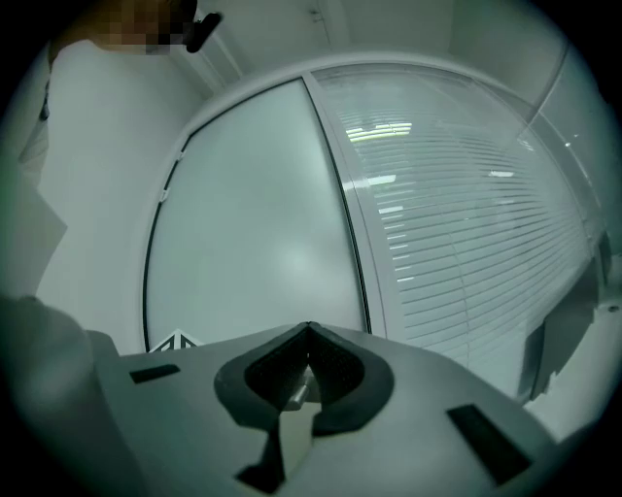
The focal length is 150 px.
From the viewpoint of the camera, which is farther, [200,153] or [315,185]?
[200,153]

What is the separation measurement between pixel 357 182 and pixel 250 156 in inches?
13.33

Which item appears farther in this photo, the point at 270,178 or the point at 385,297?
the point at 270,178

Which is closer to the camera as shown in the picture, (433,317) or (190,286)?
(433,317)

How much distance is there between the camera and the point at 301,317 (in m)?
0.256

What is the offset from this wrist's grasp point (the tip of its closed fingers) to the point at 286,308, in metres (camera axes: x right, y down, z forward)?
(-0.040, 0.061, 0.161)

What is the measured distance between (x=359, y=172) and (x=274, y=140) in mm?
293

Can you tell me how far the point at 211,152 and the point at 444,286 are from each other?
2.717ft

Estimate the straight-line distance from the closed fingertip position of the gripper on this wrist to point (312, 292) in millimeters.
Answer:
159

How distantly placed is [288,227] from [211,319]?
29.4 centimetres

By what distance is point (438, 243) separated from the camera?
219 mm

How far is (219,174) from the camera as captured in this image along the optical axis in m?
0.410

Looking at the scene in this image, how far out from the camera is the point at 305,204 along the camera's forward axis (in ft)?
1.003

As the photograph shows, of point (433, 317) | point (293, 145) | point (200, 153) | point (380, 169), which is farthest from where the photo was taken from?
point (200, 153)

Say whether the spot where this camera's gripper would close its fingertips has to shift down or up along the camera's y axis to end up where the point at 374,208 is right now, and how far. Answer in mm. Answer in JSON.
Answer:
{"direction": "up", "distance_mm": 129}

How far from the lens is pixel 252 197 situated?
0.347 metres

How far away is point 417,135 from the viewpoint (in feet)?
0.902

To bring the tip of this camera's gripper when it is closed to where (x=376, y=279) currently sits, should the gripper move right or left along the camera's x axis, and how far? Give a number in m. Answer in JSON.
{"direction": "right", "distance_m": 0.116}

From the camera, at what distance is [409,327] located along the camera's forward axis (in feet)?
0.657

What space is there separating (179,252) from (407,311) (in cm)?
61.2

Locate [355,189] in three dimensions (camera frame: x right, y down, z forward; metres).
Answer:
(0.088, -0.116, 0.270)

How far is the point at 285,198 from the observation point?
322 millimetres

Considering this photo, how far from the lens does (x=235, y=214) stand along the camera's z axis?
348 millimetres

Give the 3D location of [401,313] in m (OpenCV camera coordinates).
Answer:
(0.150, 0.106, 0.208)

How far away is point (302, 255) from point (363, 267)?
0.379 ft

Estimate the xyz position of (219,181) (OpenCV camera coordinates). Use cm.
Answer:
(-29.2, -21.6, 40.1)

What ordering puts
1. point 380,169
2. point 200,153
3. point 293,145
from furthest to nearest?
point 200,153
point 293,145
point 380,169
